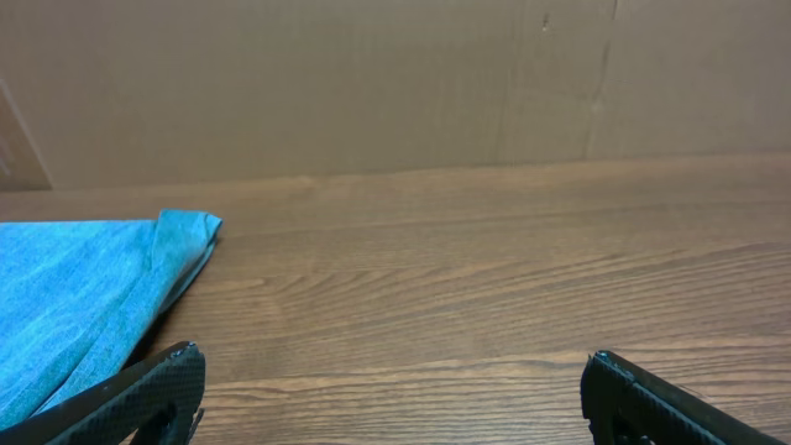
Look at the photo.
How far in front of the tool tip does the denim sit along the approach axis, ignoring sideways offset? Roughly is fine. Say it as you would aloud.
twenty-two centimetres
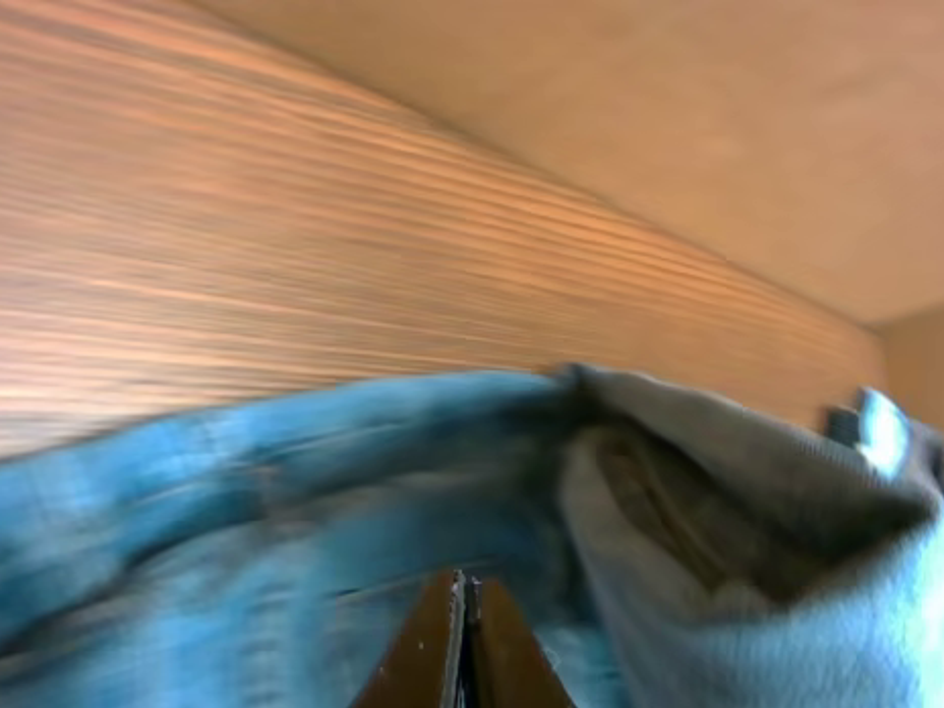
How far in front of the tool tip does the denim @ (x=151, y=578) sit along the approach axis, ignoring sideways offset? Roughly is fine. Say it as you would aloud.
eight centimetres
